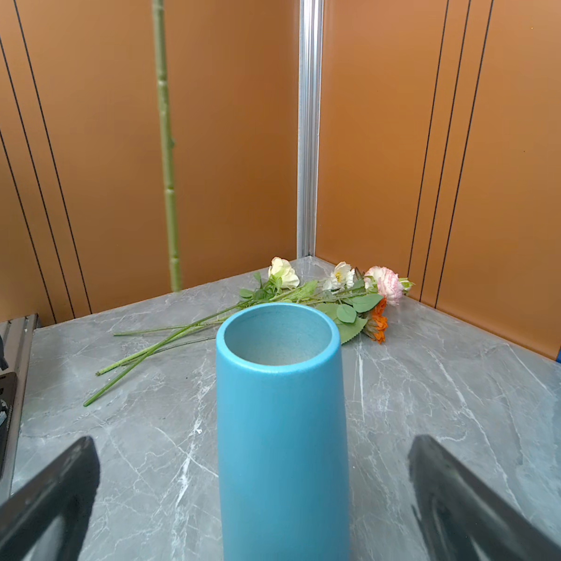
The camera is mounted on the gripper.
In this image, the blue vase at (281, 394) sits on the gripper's right.
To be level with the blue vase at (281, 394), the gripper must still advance 5.0 centimeters.
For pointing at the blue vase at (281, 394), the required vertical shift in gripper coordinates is down.
